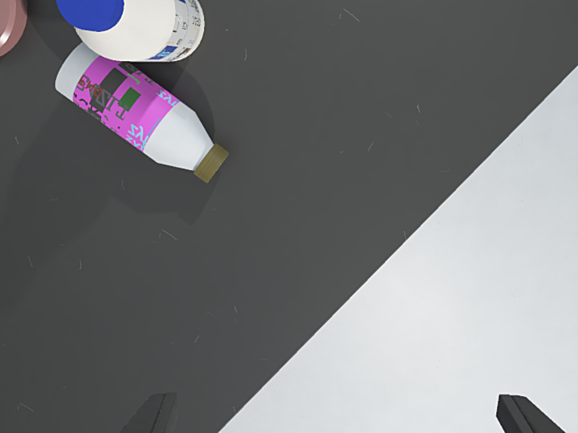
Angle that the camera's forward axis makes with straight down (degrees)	16
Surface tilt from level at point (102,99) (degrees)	9
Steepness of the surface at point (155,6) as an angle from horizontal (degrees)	62
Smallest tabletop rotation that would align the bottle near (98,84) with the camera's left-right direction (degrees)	37
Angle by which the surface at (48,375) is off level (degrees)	0
